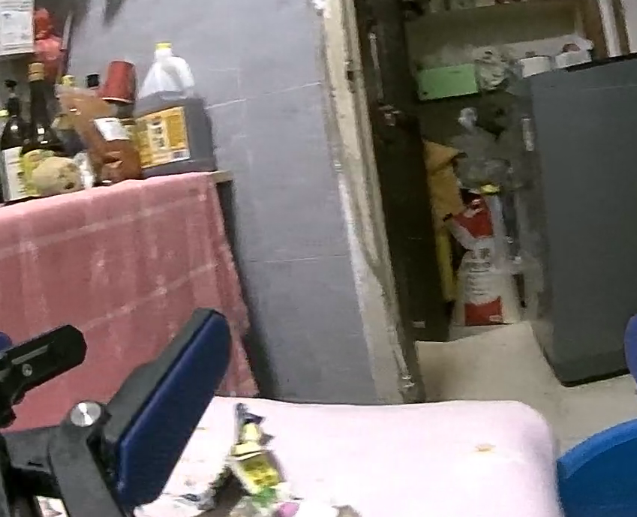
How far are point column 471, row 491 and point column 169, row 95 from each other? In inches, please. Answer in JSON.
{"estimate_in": 29.3}
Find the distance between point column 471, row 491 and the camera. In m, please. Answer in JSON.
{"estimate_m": 0.281}
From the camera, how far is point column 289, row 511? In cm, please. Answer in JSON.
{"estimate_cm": 27.6}
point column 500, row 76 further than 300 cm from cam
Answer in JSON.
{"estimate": false}
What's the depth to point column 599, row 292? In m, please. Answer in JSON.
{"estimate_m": 1.000}
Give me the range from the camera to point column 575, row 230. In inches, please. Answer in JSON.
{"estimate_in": 38.4}
